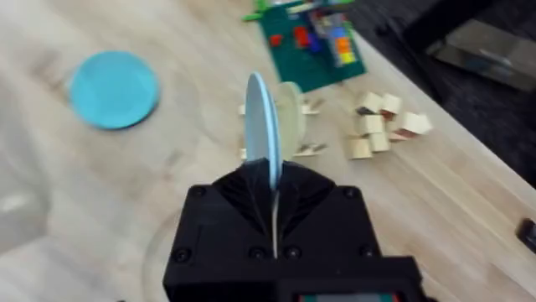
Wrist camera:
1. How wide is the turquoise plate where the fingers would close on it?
My estimate is 118 mm.
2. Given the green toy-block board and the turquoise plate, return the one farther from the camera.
The green toy-block board is farther.
